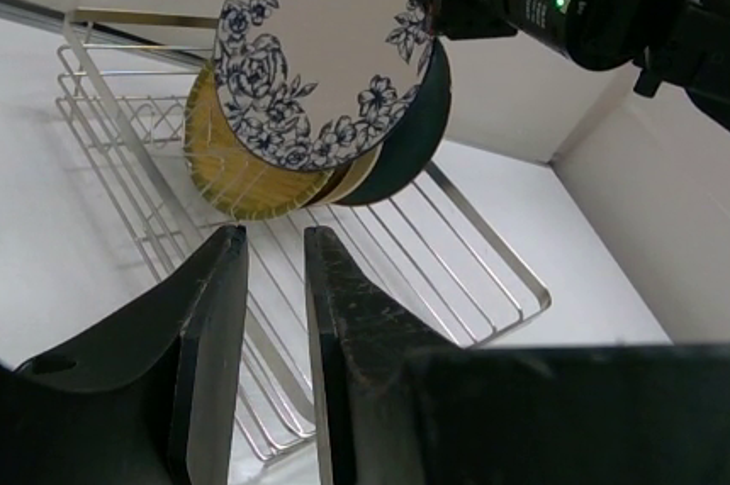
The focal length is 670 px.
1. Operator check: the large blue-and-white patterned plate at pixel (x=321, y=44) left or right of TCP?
right
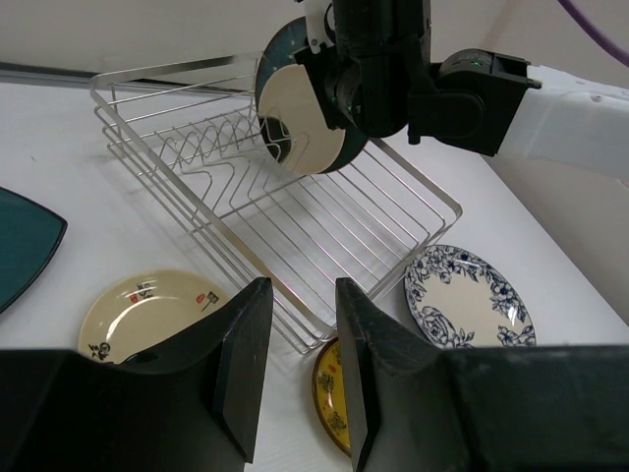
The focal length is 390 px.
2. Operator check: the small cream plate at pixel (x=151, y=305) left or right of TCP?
left
